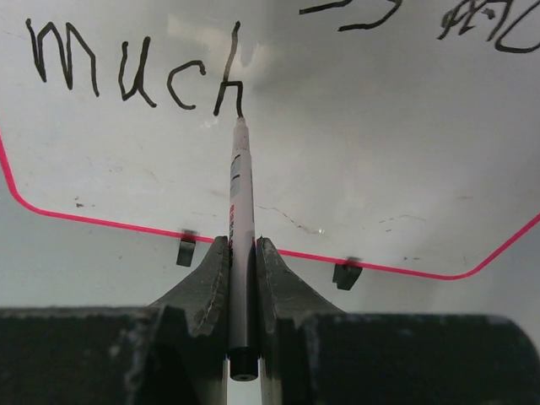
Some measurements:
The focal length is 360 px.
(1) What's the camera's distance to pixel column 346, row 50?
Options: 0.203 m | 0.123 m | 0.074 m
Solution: 0.203 m
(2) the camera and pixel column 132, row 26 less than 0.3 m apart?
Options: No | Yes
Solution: Yes
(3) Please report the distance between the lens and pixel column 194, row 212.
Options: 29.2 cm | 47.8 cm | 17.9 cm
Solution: 29.2 cm
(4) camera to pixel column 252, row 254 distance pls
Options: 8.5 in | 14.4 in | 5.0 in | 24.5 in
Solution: 5.0 in
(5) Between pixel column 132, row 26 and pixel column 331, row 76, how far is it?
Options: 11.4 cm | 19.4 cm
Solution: 11.4 cm
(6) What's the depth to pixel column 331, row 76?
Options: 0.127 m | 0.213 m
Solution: 0.213 m
